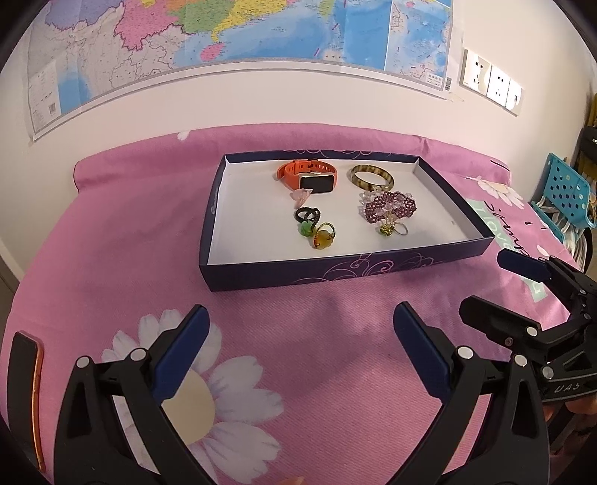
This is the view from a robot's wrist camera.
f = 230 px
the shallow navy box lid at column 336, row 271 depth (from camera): 6.8 inches
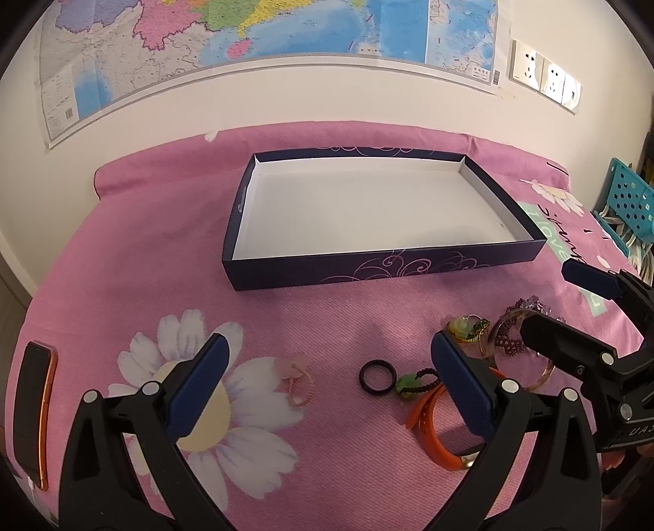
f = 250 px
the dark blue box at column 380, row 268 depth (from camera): 7.0 inches
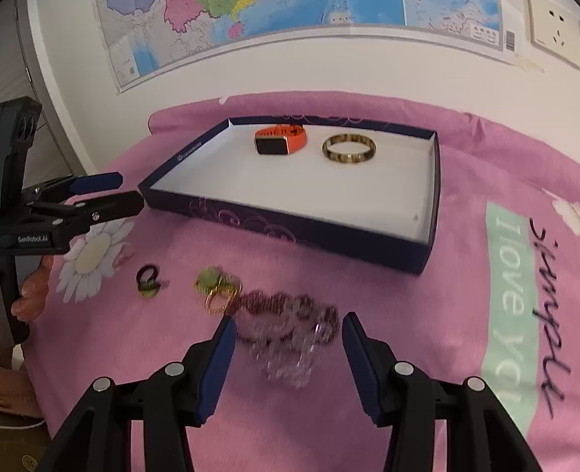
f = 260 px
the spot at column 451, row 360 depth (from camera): 4.4 inches
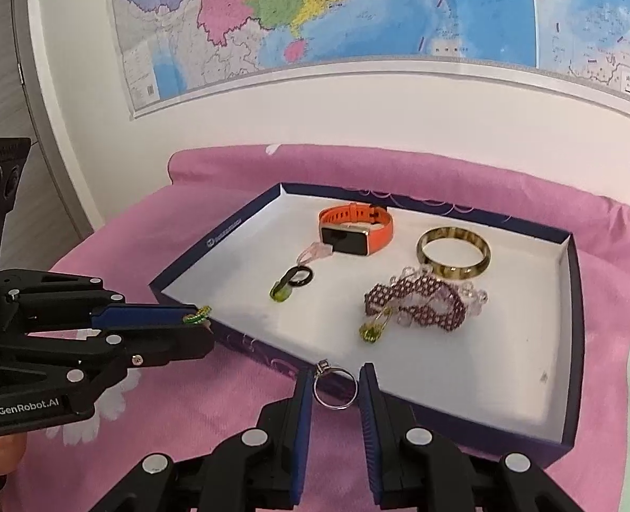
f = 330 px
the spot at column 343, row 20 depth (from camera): 11.8 inches
